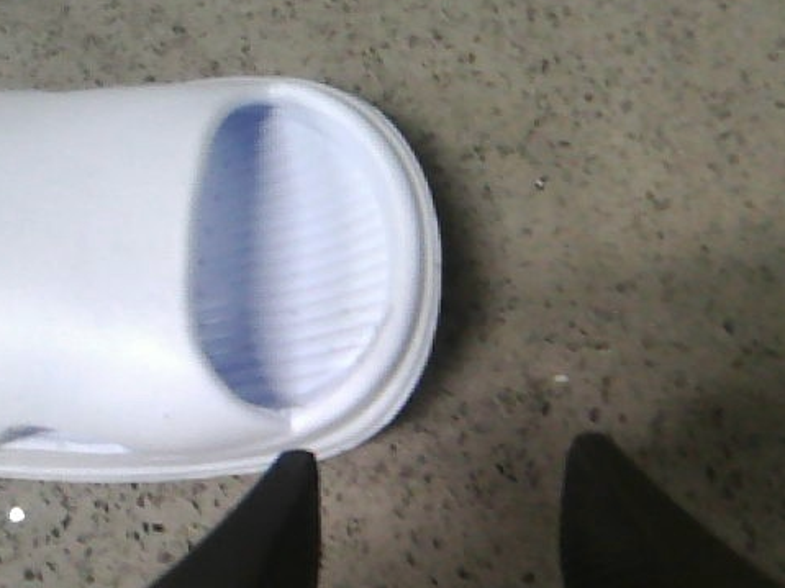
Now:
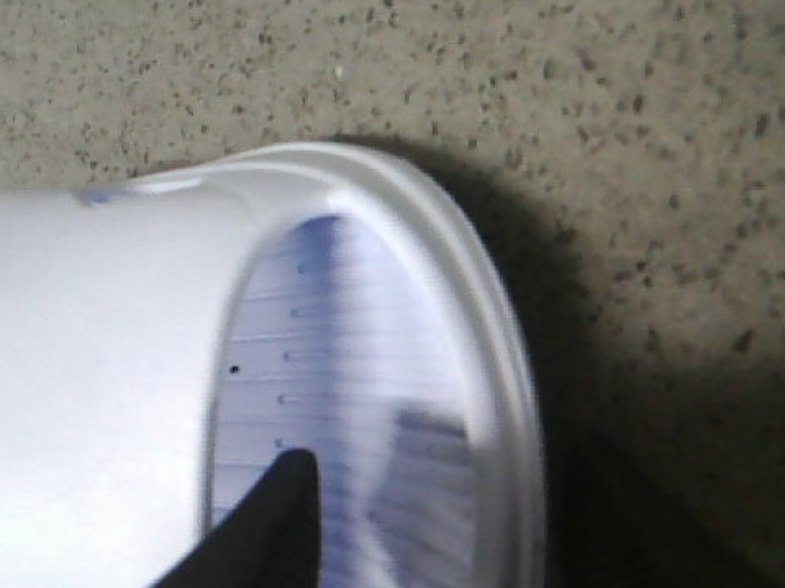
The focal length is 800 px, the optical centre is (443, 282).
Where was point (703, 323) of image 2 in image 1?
[519, 178]
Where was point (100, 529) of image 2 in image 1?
[90, 290]
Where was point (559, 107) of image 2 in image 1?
[421, 67]
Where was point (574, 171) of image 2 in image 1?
[432, 102]
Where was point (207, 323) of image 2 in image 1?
[189, 149]
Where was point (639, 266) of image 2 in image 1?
[478, 151]
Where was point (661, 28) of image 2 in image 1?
[485, 22]
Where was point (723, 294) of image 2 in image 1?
[530, 160]
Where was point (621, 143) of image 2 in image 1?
[463, 84]
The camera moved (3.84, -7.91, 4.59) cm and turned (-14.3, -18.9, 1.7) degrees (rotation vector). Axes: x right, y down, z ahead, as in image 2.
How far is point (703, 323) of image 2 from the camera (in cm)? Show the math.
Match in image 1: (519, 178)
Lens distortion: small
Corrected for the turn = (519, 178) rotated by (14.3, 18.9, -1.7) degrees = (816, -67)
Shift in y = -67 − 323 = -390 px
Pixels from centre = -67 − 282 = -349 px
Depth = (focal length × move down − pixels from centre × move ahead) / shift = (800 × (-7.91) − (-349) × 4.59) / (-390) = (-6328 − (-1601.91)) / (-390) = -4726.09 / (-390) = 12.1 cm
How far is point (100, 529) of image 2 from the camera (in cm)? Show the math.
Match in image 1: (90, 290)
Lens distortion: small
Corrected for the turn = (90, 290) rotated by (14.3, 18.9, -1.7) degrees = (368, 99)
Shift in y = 99 − 529 = -430 px
Pixels from centre = 99 − 282 = -183 px
Depth = (focal length × move down − pixels from centre × move ahead) / shift = (800 × (-7.91) − (-183) × 4.59) / (-430) = (-6328 − (-839.97)) / (-430) = -5488.03 / (-430) = 12.8 cm
